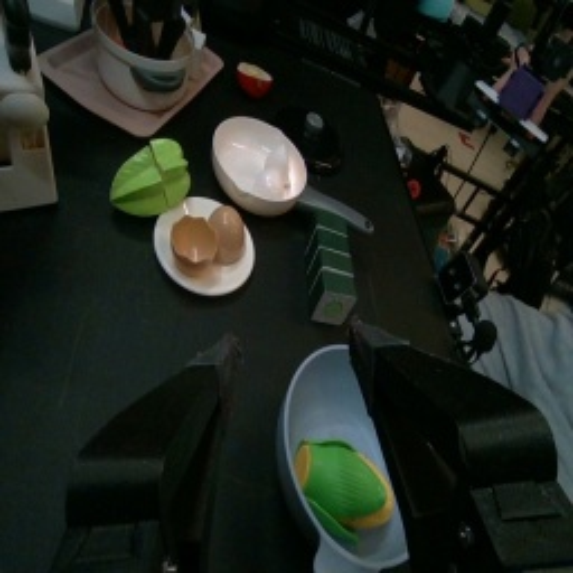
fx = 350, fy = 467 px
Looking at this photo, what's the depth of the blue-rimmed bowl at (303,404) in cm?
Maybe 22 cm.
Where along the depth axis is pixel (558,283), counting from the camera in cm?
The depth is 92 cm.
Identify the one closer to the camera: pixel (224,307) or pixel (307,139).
It looks like pixel (224,307) is nearer.
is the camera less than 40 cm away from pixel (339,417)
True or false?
True.
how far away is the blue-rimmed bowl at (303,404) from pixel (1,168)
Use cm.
Around 21 cm.
